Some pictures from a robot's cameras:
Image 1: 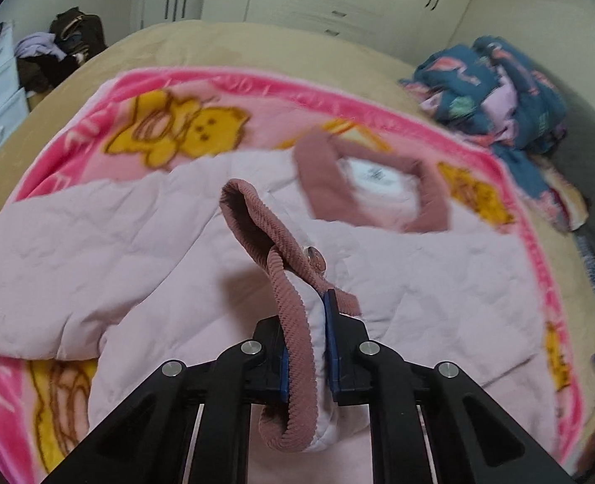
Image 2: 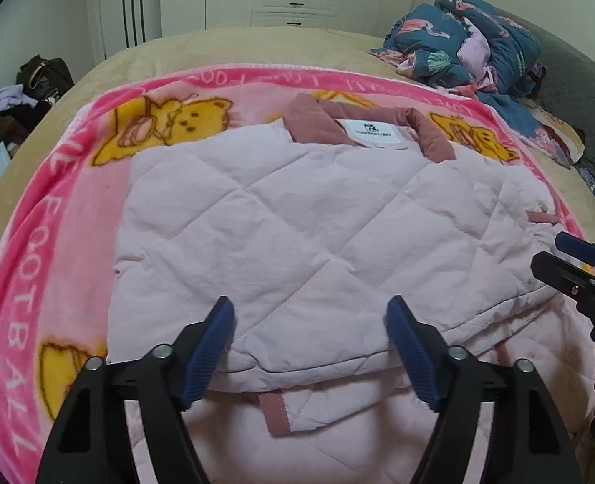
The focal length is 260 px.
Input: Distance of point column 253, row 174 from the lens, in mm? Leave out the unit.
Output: 170
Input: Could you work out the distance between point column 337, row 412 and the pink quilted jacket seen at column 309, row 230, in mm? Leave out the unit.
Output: 105
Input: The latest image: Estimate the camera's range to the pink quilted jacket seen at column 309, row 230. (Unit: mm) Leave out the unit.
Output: 148
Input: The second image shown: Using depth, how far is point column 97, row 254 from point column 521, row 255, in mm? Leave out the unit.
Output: 374
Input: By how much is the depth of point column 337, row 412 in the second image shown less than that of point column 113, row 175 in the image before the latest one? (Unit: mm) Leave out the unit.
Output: 150
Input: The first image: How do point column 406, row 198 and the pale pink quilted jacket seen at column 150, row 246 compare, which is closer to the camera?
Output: pale pink quilted jacket seen at column 150, row 246
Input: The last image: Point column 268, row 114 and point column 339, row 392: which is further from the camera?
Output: point column 268, row 114
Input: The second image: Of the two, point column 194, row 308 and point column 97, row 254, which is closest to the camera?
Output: point column 194, row 308
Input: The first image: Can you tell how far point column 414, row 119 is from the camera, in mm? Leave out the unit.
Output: 576
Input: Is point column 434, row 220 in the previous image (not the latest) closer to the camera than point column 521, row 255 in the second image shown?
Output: no
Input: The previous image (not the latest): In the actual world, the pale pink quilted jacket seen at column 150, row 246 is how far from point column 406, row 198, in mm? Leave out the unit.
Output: 318
